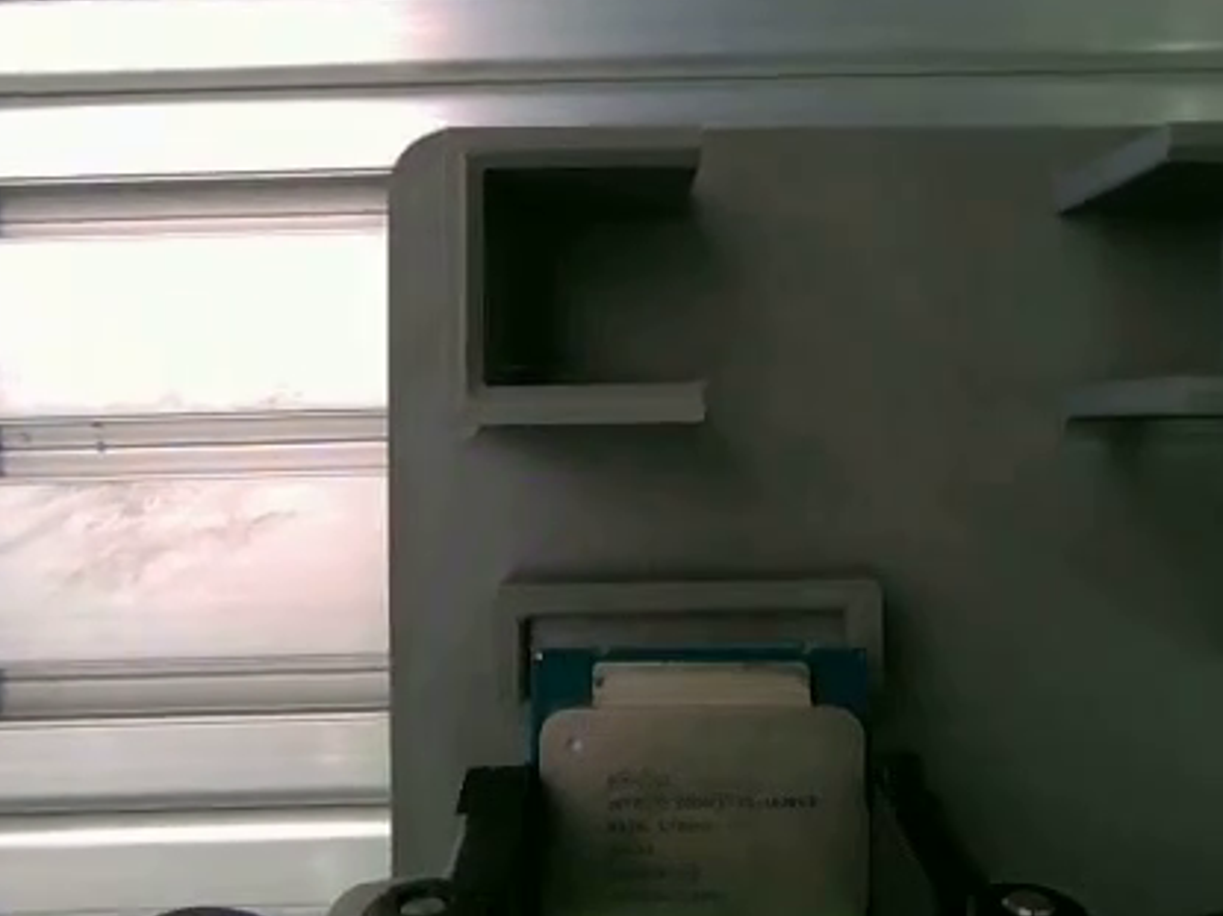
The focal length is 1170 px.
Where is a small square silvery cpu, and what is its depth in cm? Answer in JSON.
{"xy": [705, 776], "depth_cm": 15.0}
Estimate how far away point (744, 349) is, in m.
0.187
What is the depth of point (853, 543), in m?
0.186
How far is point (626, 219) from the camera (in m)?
0.185
